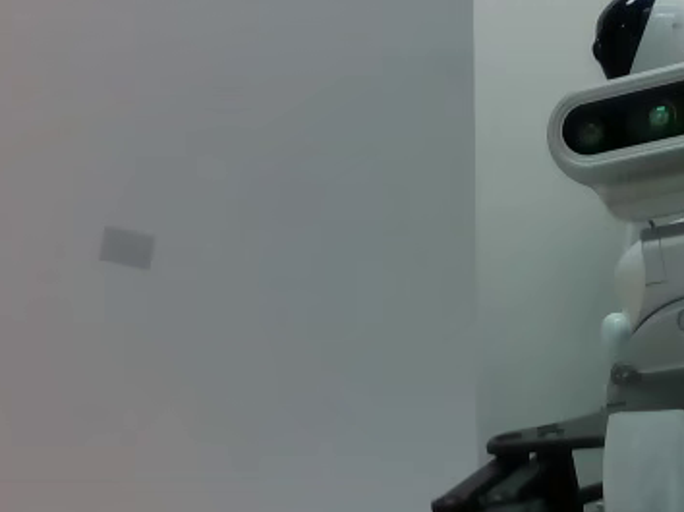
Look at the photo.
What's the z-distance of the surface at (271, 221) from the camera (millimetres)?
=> 674
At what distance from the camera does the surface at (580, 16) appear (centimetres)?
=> 241.9
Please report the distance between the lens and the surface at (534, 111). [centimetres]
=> 241.3
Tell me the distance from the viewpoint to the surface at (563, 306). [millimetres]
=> 2401
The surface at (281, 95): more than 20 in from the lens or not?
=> yes
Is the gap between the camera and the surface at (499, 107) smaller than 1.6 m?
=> no
